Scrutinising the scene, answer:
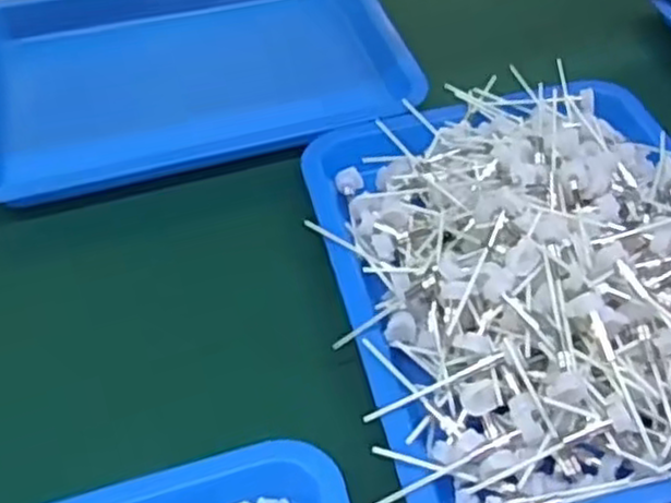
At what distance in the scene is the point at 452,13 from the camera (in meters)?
0.78

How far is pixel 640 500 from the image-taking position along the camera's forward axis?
1.232ft

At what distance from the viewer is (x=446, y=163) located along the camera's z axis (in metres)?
0.53

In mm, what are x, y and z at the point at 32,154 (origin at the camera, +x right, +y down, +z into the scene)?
(-218, -74, 649)

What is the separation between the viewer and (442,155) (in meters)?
0.55

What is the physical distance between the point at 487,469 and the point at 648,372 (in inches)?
3.82

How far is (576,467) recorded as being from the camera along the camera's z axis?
39.0cm

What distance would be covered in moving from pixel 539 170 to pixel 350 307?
142mm

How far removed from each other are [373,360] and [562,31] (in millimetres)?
469

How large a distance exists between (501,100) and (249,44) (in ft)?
0.95

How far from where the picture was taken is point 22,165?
636mm

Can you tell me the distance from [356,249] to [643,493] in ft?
0.73

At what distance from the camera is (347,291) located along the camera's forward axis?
48.5 cm

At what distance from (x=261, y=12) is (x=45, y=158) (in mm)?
272

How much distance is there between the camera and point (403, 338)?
456 mm

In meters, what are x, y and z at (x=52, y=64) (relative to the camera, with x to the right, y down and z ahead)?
(-0.235, -0.163, 0.740)

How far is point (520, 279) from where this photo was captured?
1.360 feet

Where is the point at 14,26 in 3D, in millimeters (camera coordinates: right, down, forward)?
(-266, -195, 741)
